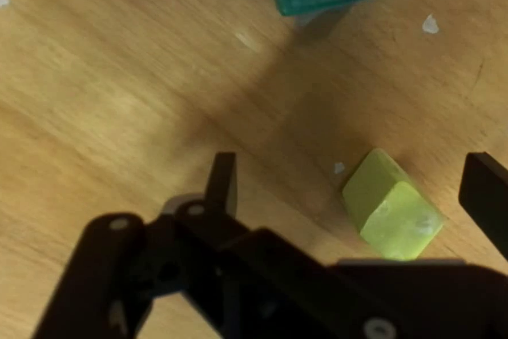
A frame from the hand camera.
Input: how long is the yellow block @ 392,207
A rough figure will do.
Output: Approximately 0.04 m.
Input: What's the actual width across the yellow block @ 392,207? A rough figure will do.
Output: I'd put it at 0.03 m.
Input: Compute the depth of the yellow block @ 392,207 in camera coordinates. A rough figure will do.
Output: The depth is 0.16 m.
